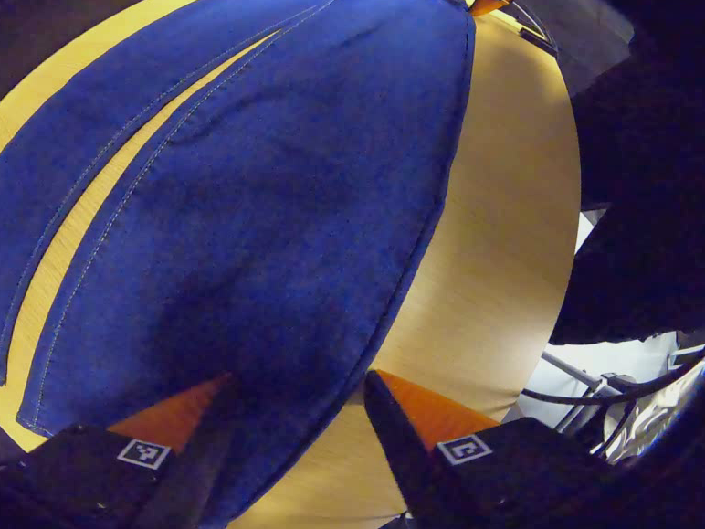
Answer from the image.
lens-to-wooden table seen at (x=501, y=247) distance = 17 centimetres
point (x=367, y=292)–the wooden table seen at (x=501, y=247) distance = 10 centimetres
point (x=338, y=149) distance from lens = 15 centimetres
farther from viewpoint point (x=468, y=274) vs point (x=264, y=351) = point (x=468, y=274)
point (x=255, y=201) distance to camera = 13 centimetres
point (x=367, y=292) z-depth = 14 centimetres
